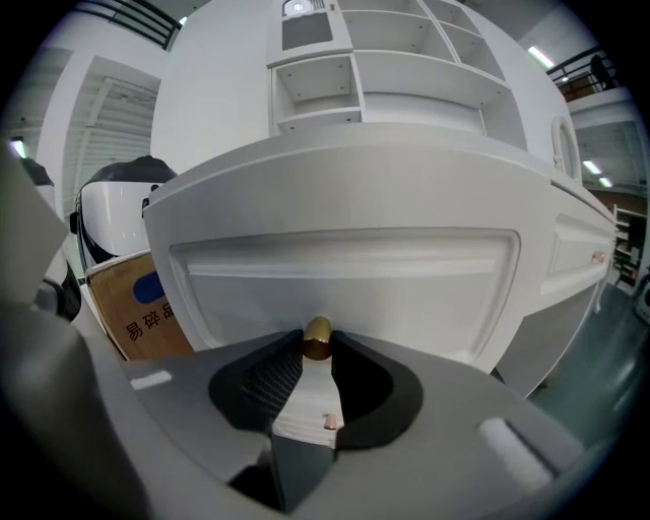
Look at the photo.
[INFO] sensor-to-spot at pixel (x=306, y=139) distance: 88 mm
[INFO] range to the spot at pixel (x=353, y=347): 78 mm
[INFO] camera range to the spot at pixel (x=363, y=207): 94 mm
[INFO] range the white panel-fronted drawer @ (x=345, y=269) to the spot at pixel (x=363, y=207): 44 mm
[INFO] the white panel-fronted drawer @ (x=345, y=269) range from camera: 109 mm
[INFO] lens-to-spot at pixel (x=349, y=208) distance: 95 mm
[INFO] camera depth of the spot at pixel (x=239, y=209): 95 mm
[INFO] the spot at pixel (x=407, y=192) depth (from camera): 85 mm
